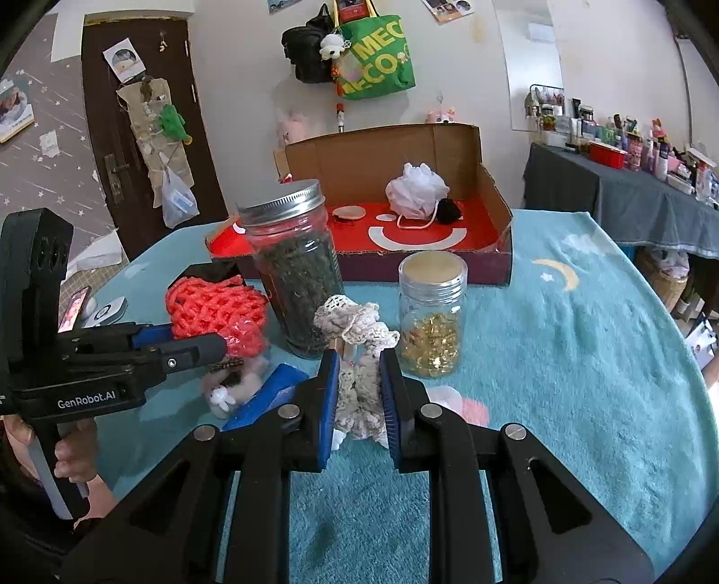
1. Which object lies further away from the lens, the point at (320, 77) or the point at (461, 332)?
The point at (320, 77)
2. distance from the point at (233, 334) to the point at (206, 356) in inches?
Approximately 1 inch
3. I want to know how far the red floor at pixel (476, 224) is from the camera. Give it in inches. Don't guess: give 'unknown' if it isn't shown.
Approximately 14 inches
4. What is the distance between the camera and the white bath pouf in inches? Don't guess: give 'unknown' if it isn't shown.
Approximately 15 inches
